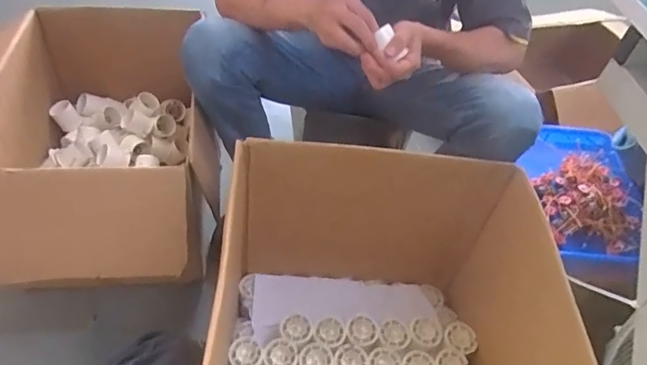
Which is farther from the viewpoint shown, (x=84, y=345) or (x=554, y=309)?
(x=84, y=345)

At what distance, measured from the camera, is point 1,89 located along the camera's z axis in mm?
1027

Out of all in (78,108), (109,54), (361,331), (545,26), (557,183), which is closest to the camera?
(361,331)

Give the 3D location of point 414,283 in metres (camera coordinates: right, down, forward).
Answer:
(0.171, 0.190, 0.957)

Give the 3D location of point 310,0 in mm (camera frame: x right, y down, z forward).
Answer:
(-22, -294, 814)

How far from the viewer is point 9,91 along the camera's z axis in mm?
1050

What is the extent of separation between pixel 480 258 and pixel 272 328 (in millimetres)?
384

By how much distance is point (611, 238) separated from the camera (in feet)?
2.89

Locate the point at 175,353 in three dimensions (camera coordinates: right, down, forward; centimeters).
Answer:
(-19.7, 22.7, 66.6)

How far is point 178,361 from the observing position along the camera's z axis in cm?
66.4

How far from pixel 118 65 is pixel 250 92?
0.43 m

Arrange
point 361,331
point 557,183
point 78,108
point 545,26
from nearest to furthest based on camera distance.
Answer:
point 361,331
point 557,183
point 78,108
point 545,26

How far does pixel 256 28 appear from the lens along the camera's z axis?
888 mm

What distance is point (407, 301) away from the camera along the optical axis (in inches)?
37.63

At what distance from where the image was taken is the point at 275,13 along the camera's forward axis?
0.85 metres

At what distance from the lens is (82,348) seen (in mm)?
1132

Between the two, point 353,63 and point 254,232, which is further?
point 353,63

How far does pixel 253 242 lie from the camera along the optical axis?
90.0 centimetres

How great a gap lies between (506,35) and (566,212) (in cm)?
33.5

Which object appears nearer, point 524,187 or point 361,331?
point 524,187

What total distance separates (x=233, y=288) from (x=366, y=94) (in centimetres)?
50.6

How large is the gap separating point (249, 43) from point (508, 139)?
0.45 meters

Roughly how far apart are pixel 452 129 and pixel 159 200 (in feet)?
1.68
